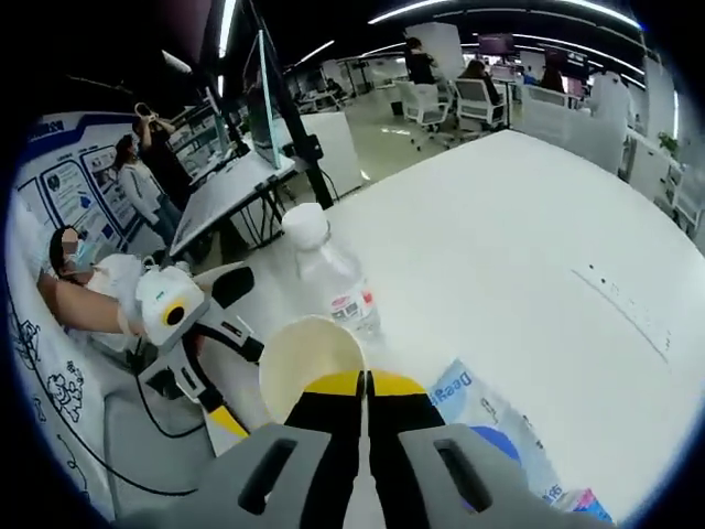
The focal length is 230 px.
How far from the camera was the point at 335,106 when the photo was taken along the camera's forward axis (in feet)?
14.751

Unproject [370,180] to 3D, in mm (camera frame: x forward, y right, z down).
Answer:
(2309, 78, -910)

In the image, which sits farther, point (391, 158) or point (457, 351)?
point (391, 158)

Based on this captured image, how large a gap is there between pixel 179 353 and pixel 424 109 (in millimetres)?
3126

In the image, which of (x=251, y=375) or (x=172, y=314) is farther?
(x=251, y=375)

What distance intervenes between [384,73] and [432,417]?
18.266 feet

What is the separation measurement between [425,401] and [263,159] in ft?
1.632

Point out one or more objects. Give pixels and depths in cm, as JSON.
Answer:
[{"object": "bottle", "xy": [331, 281], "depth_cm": 17.9}]

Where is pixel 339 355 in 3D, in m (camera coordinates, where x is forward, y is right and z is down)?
(0.137, -0.015, 0.055)

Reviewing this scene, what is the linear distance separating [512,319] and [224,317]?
13.09 inches

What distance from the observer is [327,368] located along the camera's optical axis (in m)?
0.140

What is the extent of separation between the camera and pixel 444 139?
2.776 m

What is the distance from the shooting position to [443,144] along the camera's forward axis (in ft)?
8.775

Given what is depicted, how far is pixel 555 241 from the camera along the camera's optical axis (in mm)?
289

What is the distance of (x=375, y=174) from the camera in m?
2.378

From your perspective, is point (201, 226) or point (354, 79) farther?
point (354, 79)

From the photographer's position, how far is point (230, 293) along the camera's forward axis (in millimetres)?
370

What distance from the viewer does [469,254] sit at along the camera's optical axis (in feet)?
1.052
